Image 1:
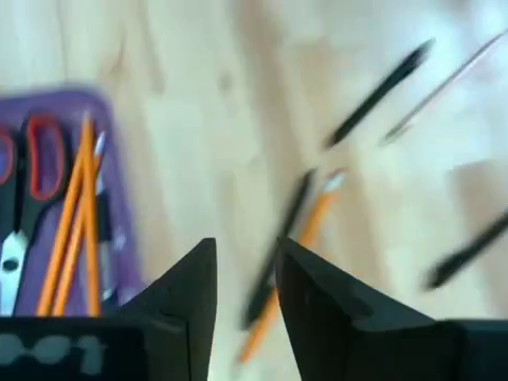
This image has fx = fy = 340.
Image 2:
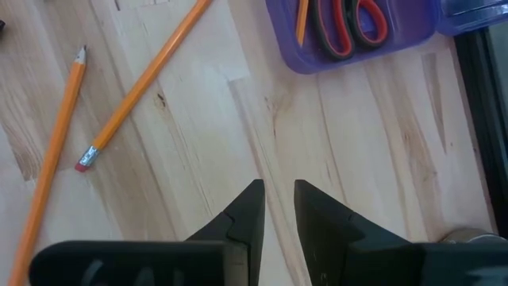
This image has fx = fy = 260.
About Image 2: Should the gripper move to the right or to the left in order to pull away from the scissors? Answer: left
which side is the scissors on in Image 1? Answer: left
